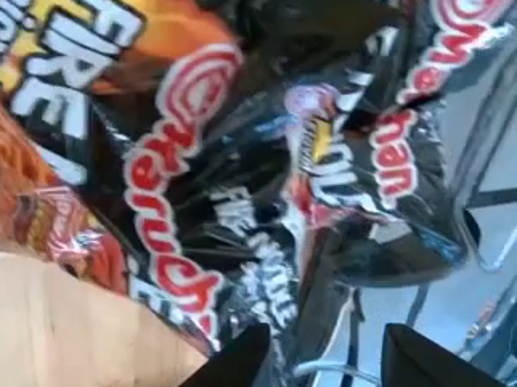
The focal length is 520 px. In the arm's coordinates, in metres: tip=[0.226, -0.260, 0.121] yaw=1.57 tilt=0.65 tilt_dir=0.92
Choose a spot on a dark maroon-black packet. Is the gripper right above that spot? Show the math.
Dark maroon-black packet: pixel (225, 158)
Spot straight below the gripper: (258, 261)
Gap right in the image ≈ -0.003 m
Gap up in the image ≈ 0.025 m
Image right, in the arm's axes = (cos(yaw), sin(yaw)) = (cos(1.57), sin(1.57)) = (0.001, 1.000)
Image up, in the arm's axes = (-sin(yaw), cos(yaw)) = (-1.000, 0.001)
Move = gap right × image right + gap up × image up = -0.003 × (0.001, 1.000) + 0.025 × (-1.000, 0.001) = (-0.025, -0.003) m
New position = tip + move = (0.226, -0.260) + (-0.025, -0.003) = (0.201, -0.263) m
Distance to move = √((-0.025)² + (-0.003)²) = 0.025 m
Lined up (within 0.02 m)? 0.025 ≥ 0.02, so no
